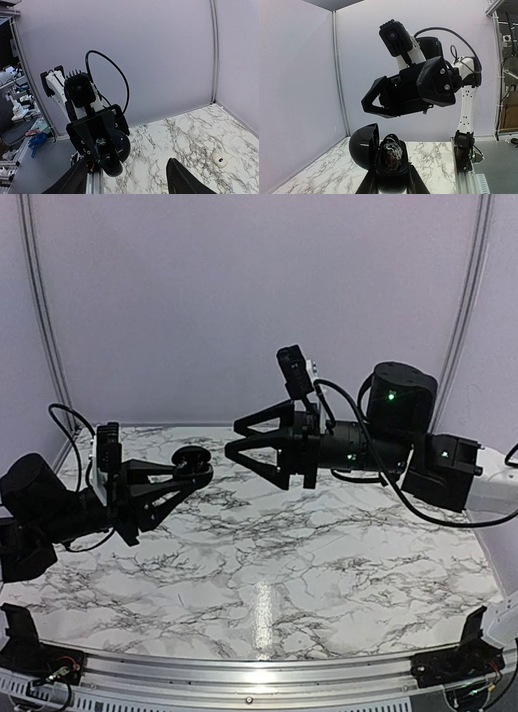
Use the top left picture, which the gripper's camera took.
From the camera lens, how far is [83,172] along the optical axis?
84 mm

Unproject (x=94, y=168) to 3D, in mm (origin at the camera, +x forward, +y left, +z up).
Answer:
(507, 138, -291)

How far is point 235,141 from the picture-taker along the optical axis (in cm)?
48.1

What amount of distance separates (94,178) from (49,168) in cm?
24.9

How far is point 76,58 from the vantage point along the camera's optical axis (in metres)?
0.604

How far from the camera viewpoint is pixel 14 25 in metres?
0.452

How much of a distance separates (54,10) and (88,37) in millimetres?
217

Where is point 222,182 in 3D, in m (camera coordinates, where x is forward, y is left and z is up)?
(0.348, -0.323, -0.296)

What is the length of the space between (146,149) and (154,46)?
18.94 inches

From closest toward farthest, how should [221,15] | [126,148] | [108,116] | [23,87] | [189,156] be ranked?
1. [126,148]
2. [108,116]
3. [189,156]
4. [221,15]
5. [23,87]

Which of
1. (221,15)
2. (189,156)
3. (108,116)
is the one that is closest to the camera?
(108,116)

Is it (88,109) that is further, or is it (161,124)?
(161,124)

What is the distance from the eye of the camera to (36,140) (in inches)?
26.50

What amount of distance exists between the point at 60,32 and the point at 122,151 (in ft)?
2.024

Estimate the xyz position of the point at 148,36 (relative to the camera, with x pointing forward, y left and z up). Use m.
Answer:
(0.619, -0.089, 0.284)

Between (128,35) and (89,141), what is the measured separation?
1.807ft

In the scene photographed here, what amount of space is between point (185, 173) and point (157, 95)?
2.290 feet

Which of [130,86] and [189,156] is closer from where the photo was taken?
[189,156]

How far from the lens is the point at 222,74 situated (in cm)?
71.1

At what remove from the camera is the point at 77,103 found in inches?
7.80

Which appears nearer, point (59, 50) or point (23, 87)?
point (59, 50)

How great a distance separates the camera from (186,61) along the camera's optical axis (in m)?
0.709

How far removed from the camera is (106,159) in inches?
5.26
